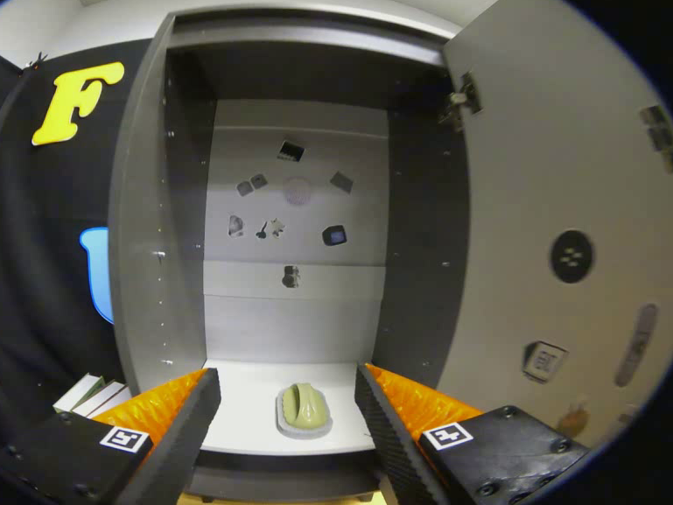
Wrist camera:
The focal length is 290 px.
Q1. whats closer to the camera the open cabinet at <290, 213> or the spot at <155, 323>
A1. The spot at <155, 323>

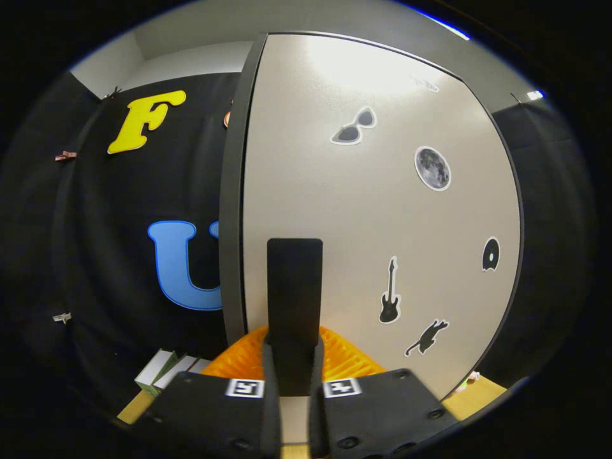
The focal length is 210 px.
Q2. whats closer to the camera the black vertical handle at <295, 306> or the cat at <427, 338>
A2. The black vertical handle

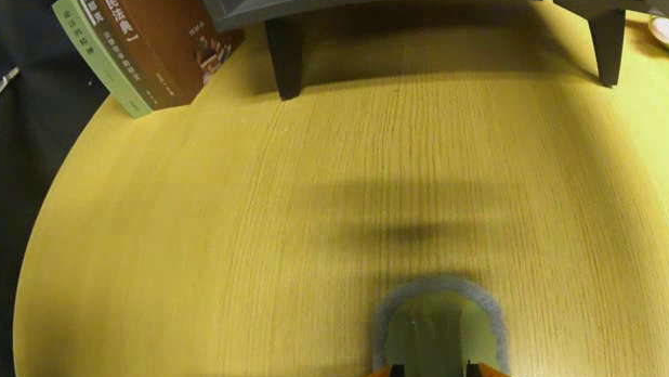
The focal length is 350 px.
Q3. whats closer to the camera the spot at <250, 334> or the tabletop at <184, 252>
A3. The spot at <250, 334>

